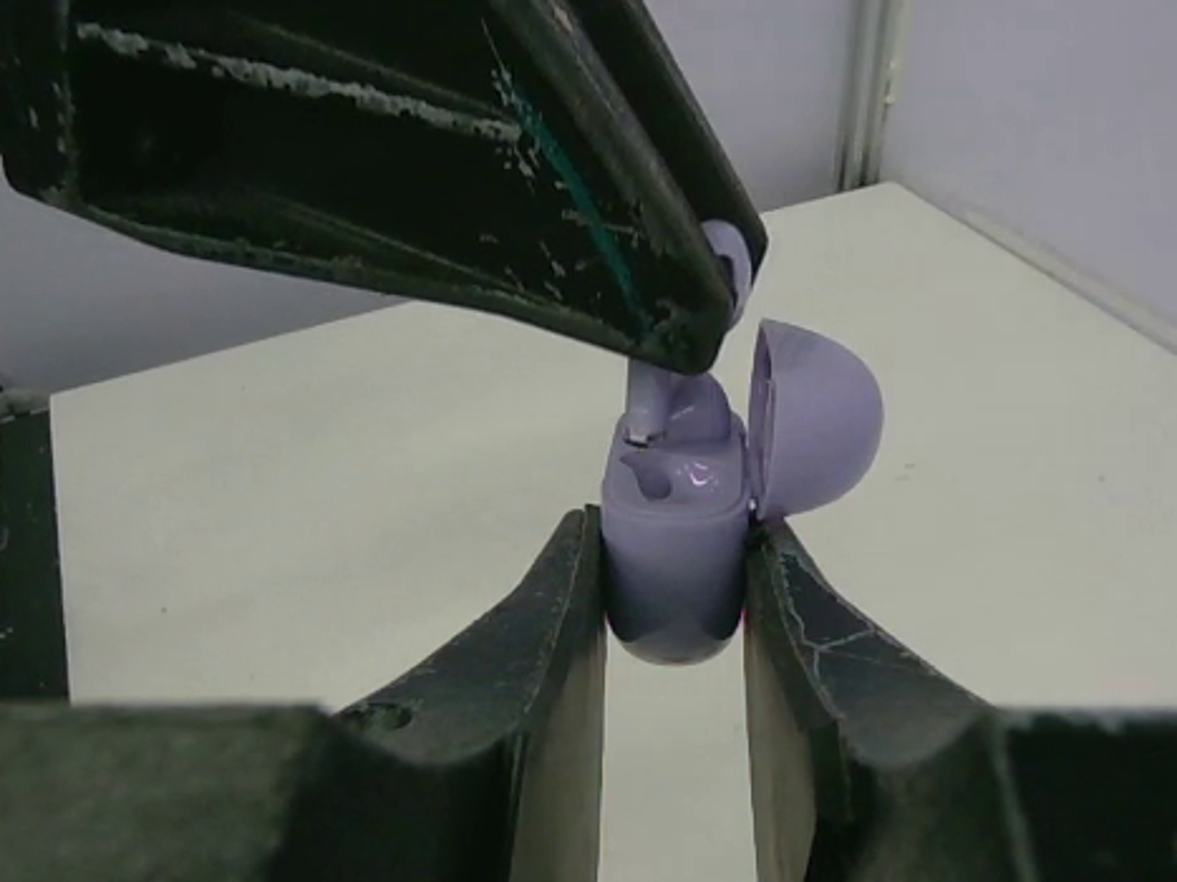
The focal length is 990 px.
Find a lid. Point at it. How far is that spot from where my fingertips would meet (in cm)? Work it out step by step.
Where the fingertips would meet: at (680, 528), depth ~ 14.9 cm
Lid: at (815, 414), depth ~ 12.7 cm
Ahead = object depth - fingertip depth = 12.7 - 14.9 = -2.2 cm
Right of the fingertips ~ 1.8 cm
Down from the fingertips ~ -1.7 cm
Total distance = sqrt(ahead**2 + right**2 + down**2) = sqrt((-2.2)**2 + 1.8**2 + (-1.7)**2) = 3.3 cm
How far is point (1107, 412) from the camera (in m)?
0.64
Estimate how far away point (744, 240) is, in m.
0.13
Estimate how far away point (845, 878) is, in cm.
6.3
